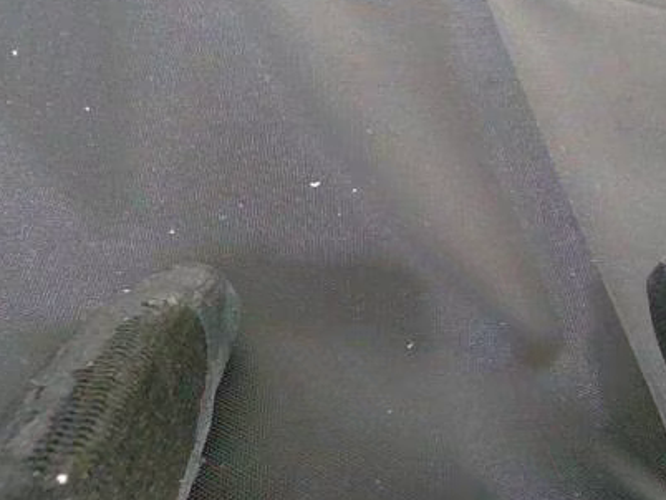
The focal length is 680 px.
point (410, 2) range from camera: 17.1 cm
point-to-point distance point (126, 115)–point (284, 196): 3.4 cm
point (502, 19) vs point (126, 115) nearer: Point (126, 115)
depth at point (496, 331): 12.2 cm
